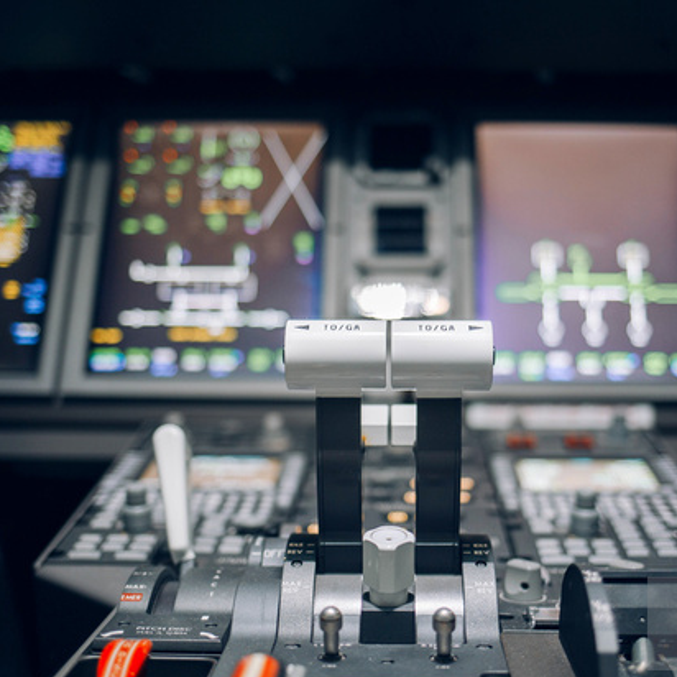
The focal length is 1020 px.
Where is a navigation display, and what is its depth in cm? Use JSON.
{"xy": [587, 252], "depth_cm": 101.2}
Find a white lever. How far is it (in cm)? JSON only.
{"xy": [175, 487], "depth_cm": 73.3}
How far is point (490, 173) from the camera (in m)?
1.043
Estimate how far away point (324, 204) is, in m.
1.023
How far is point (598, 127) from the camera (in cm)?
105.6
